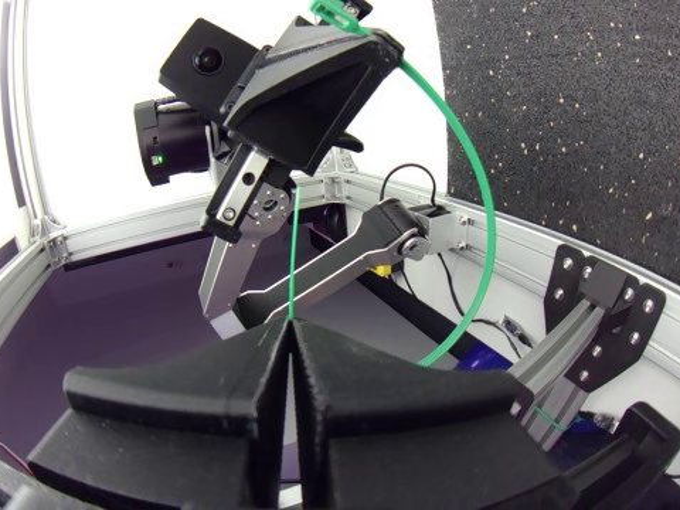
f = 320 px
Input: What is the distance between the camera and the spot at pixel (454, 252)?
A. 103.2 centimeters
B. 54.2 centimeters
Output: B
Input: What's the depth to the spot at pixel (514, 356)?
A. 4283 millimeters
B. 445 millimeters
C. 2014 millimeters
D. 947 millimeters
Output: B
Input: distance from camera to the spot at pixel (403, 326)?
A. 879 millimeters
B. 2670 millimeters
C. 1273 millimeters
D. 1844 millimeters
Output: D
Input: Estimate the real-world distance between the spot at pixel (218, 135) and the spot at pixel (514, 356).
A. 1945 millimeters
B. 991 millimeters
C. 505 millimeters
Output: C
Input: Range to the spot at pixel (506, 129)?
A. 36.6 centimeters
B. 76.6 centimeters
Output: A
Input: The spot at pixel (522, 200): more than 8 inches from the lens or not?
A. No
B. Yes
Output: B
